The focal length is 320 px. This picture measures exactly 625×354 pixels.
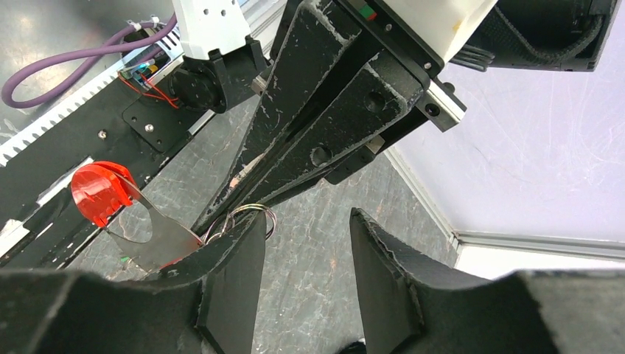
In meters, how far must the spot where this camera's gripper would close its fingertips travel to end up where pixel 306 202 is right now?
0.419

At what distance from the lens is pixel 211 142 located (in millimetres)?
471

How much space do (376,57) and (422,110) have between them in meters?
0.032

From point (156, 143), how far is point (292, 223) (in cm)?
24.9

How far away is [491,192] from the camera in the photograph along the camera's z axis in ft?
2.411

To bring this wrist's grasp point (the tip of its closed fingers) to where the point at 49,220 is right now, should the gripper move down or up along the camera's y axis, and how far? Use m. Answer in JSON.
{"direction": "down", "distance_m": 0.031}

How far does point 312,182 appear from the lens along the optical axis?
0.616ft

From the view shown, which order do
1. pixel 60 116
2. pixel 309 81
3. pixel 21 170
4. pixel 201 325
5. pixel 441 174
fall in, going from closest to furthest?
pixel 201 325 → pixel 309 81 → pixel 21 170 → pixel 60 116 → pixel 441 174

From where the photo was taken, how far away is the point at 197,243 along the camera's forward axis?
0.147 metres

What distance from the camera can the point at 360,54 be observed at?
11.3 cm

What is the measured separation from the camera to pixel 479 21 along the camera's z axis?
10.8cm

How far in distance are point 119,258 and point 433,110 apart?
16.15 inches

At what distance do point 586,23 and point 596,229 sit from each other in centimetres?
73.5

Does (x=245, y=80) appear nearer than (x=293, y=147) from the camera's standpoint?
No

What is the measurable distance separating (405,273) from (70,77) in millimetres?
443

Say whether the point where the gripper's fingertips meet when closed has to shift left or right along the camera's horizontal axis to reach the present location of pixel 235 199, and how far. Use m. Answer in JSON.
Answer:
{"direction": "left", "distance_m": 0.032}

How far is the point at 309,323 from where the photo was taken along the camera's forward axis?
55.6 cm

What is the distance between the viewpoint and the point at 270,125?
0.131 m

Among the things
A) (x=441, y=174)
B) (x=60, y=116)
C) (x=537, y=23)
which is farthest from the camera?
(x=441, y=174)

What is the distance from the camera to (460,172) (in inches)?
29.31

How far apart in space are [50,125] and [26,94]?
3.8 centimetres

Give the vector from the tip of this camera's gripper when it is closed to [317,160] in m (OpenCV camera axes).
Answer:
(0.004, -0.024, -0.017)

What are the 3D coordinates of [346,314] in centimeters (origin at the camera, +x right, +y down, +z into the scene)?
(6.8, 26.0, 60.7)

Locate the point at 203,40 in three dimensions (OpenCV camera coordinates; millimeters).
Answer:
(-107, -137, 315)

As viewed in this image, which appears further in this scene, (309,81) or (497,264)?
(497,264)

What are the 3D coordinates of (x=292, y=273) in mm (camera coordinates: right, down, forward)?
(-32, 163, 540)
